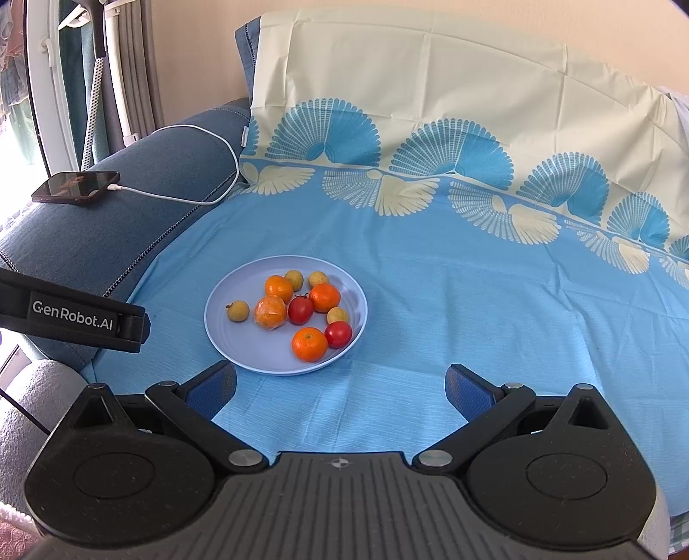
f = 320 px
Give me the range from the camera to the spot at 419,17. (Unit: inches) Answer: 19.2in
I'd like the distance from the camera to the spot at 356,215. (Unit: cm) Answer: 56.3cm
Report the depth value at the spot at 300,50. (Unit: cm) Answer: 56.5cm
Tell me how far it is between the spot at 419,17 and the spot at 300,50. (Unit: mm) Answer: 271mm
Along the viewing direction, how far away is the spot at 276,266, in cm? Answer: 44.2cm
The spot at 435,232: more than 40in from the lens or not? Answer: No
